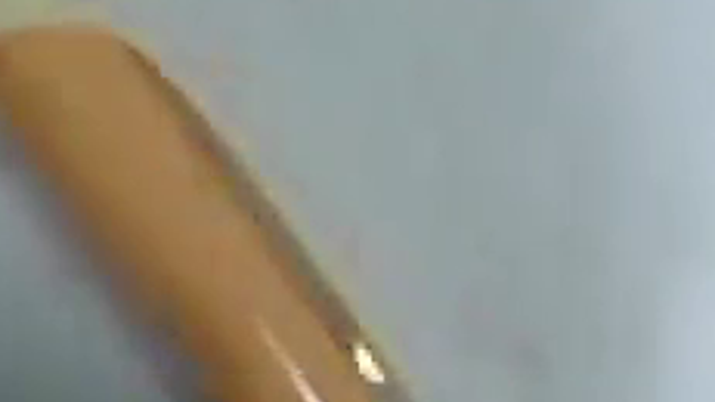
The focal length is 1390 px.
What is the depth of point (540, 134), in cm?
12.9
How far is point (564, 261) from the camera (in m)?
0.13
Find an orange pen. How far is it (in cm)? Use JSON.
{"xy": [119, 143], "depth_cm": 12.3}
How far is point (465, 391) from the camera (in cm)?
13.6
